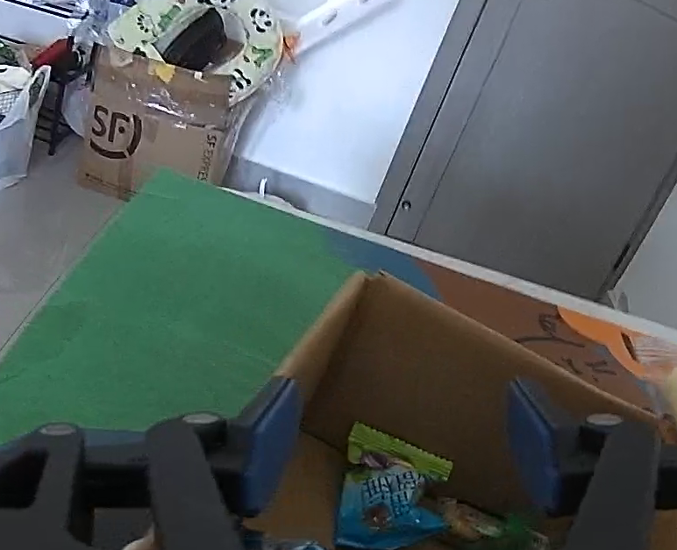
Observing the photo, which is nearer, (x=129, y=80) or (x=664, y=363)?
(x=664, y=363)

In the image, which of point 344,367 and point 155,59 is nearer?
point 344,367

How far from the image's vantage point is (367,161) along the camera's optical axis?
1.960 m

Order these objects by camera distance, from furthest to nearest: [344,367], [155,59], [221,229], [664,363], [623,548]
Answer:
[155,59]
[664,363]
[221,229]
[344,367]
[623,548]

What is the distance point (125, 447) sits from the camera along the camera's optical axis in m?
0.098

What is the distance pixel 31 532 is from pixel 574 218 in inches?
82.75

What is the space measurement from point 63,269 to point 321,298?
47.53 inches

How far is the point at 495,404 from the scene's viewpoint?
0.268 meters

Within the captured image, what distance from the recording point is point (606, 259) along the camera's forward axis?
2.070 meters

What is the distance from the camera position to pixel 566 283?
6.988ft

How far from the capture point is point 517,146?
1894mm

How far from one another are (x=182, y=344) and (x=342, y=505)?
0.131 m

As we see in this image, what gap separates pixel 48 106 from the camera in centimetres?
173.6

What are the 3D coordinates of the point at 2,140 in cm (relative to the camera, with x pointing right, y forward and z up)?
(-87.9, 151.2, 33.0)

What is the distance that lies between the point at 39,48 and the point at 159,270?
165.5 centimetres

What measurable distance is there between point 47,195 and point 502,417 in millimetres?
1657

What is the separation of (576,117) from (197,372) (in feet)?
5.792

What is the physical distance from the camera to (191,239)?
0.435 metres

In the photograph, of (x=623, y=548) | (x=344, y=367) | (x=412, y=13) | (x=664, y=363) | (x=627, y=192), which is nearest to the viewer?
(x=623, y=548)

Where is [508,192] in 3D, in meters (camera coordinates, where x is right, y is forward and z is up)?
(0.525, 1.976, 0.255)

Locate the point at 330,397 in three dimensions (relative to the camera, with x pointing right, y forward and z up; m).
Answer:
(-0.004, 0.295, -0.056)

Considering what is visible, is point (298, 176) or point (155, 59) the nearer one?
point (155, 59)

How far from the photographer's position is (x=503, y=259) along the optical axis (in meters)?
2.099
